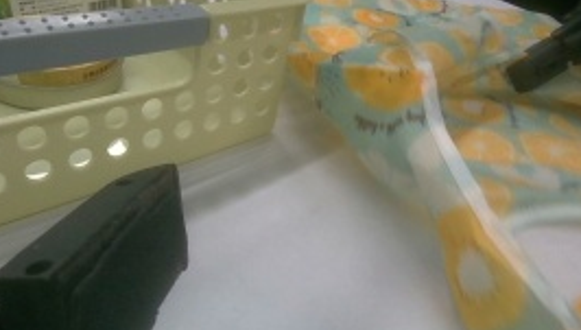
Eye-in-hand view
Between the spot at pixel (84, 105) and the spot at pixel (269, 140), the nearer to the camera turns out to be the spot at pixel (84, 105).
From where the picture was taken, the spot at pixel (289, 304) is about 18.3 cm away.
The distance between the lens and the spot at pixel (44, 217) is 20.4 cm.
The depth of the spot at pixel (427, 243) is 21.6 cm.
